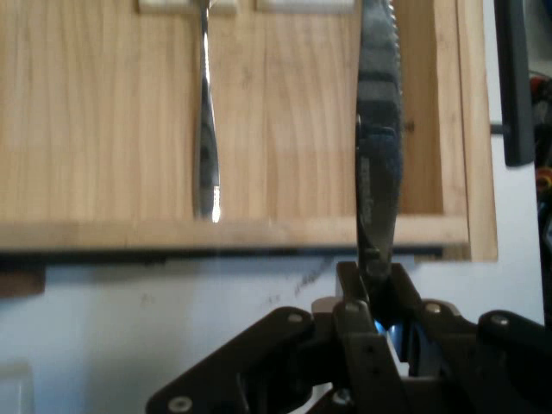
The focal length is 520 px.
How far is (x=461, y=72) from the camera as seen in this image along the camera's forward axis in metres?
0.326

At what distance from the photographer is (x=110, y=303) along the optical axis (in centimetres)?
39.4

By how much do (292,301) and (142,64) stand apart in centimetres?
21.7

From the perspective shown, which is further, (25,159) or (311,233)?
(25,159)

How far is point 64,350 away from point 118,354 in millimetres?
39

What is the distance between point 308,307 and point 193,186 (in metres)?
0.129

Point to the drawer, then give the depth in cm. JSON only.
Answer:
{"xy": [112, 121], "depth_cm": 39.8}

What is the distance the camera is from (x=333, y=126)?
0.411 meters

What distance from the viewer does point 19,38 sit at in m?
0.400

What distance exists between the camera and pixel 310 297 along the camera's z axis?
1.334 ft

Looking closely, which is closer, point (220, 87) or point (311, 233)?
point (311, 233)

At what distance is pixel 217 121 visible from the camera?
0.404 meters

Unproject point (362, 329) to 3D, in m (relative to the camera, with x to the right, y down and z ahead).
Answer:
(0.021, 0.030, 0.127)

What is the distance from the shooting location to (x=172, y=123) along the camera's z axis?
15.80 inches

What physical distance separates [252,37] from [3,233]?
23.5 cm

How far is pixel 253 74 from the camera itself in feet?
1.352

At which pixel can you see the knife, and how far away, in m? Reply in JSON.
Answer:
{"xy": [378, 155], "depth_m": 0.170}

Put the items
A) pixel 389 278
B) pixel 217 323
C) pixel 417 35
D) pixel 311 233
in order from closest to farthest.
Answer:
pixel 389 278 < pixel 311 233 < pixel 417 35 < pixel 217 323

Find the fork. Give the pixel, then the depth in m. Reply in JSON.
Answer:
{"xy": [207, 130], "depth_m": 0.398}

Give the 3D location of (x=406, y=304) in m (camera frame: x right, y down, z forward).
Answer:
(0.037, 0.028, 0.149)
